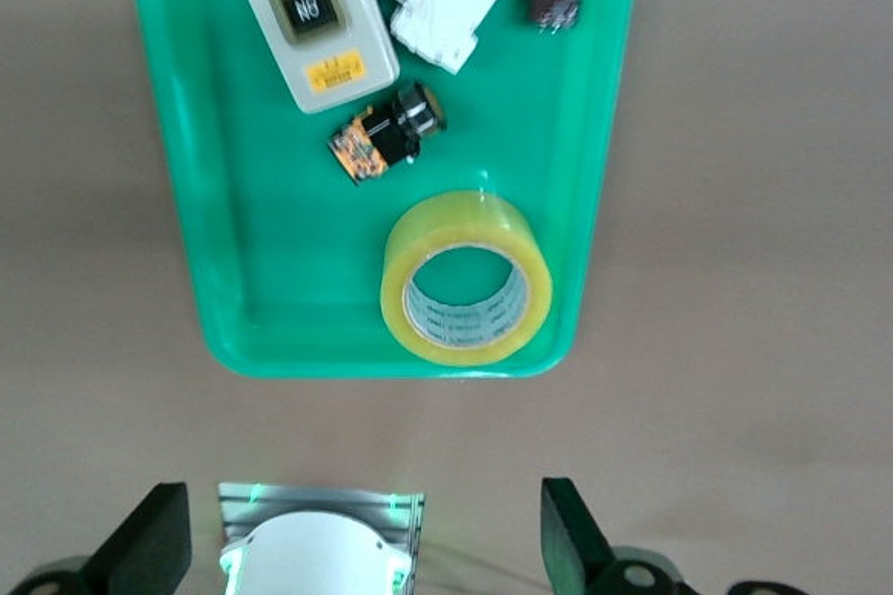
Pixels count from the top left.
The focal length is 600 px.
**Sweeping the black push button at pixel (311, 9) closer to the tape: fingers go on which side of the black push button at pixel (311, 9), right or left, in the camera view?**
left

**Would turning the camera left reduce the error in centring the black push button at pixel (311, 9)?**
yes

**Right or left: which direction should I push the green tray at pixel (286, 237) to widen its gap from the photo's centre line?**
left

